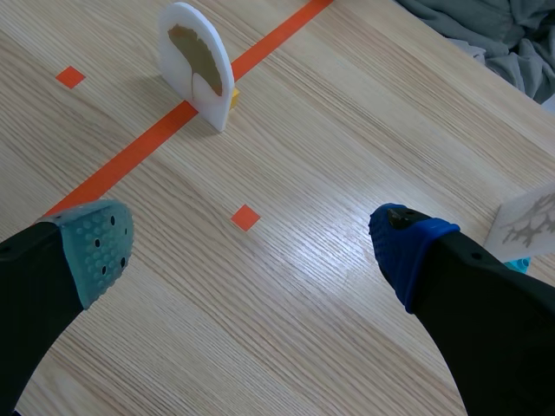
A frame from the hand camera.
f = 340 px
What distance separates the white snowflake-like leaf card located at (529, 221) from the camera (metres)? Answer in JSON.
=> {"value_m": 0.315}
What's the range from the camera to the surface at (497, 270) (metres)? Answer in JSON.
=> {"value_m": 0.070}
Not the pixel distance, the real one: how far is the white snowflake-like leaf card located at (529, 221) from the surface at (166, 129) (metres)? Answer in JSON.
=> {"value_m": 0.355}
